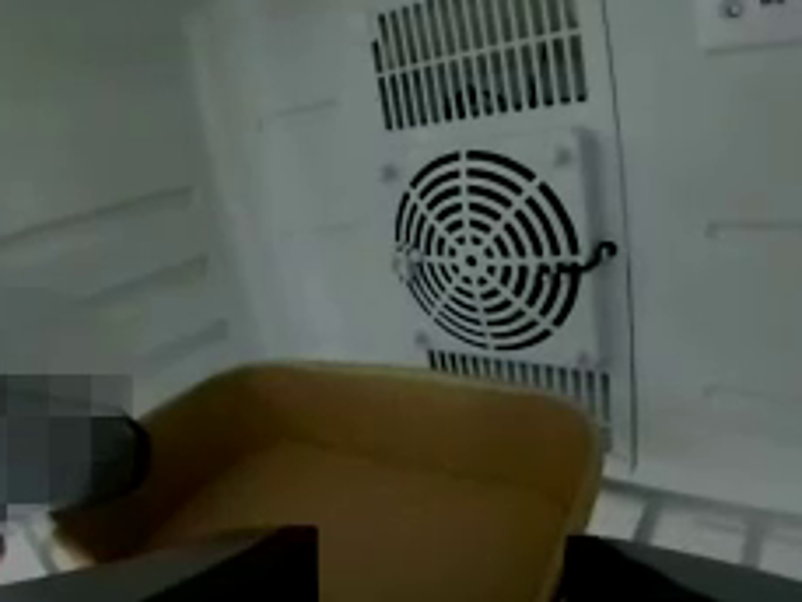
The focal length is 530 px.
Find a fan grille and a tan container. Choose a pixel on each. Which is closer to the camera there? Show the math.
Fan grille: pixel (481, 232), depth ≈ 19.0 cm
Tan container: pixel (443, 495), depth ≈ 15.0 cm
Comparison: 15.0 < 19.0
Answer: tan container
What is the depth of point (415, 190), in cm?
20.6
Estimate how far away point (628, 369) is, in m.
0.190
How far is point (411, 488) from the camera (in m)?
0.154
